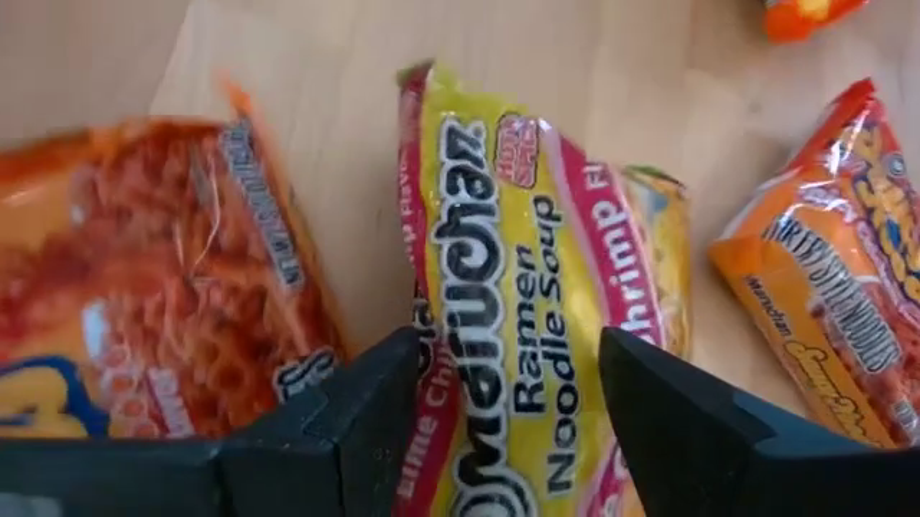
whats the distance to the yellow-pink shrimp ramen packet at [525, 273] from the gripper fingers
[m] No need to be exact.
0.02 m
